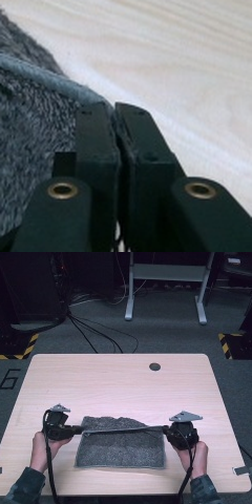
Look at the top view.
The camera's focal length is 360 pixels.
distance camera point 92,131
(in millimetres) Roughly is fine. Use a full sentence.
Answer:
Relative to the camera, point 92,131 sits at a depth of 92 mm.
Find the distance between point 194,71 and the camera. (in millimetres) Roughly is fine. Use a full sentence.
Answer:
Looking through the camera, point 194,71 is about 210 mm away.
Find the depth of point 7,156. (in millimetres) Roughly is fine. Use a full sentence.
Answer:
Point 7,156 has a depth from the camera of 167 mm.
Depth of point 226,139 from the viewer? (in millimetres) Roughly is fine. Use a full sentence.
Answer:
Point 226,139 lies at roughly 193 mm from the camera.
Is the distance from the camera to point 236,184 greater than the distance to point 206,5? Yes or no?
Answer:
No
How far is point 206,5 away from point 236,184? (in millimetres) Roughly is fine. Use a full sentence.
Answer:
distance from point 206,5 to point 236,184 is roughly 116 mm
